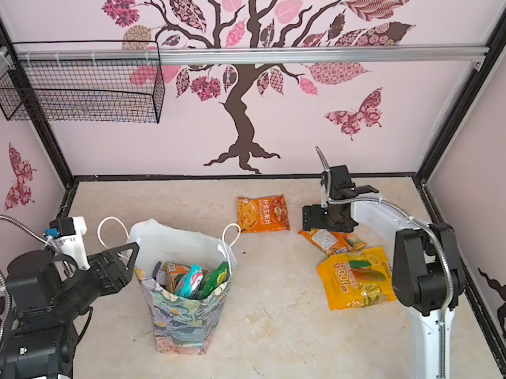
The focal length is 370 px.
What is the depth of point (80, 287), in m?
0.57
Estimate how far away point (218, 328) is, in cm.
90.1
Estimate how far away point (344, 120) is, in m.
1.14
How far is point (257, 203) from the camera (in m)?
1.13
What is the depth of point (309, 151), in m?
1.24
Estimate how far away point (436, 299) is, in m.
0.61
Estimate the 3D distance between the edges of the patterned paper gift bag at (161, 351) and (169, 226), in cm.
29.3
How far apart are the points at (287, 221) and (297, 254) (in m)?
0.11
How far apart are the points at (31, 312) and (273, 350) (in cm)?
56.1
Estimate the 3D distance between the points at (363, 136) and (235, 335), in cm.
73.3
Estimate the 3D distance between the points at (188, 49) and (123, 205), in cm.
50.0
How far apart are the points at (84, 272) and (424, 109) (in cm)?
105.8
